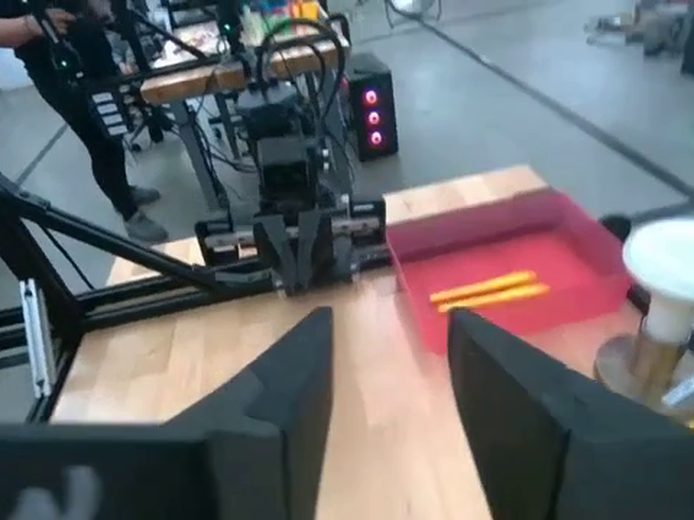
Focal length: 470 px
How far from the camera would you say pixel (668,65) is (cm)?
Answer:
331 cm
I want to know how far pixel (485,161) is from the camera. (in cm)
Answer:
264 cm
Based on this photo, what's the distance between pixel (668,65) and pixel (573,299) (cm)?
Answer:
373 cm
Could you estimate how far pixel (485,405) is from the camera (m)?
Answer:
0.08 m
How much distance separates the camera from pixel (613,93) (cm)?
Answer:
310 cm
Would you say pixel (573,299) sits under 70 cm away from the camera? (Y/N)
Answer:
Y
